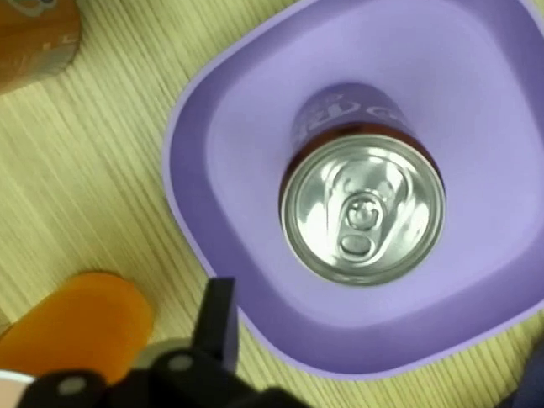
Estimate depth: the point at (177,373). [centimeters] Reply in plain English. Estimated at 11.1 cm.
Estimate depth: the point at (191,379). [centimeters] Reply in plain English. It's roughly 10.9 cm from the lens.
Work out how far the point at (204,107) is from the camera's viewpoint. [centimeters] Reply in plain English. It's 29.6 cm away.
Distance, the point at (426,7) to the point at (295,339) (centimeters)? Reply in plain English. My estimate is 17.5 cm.
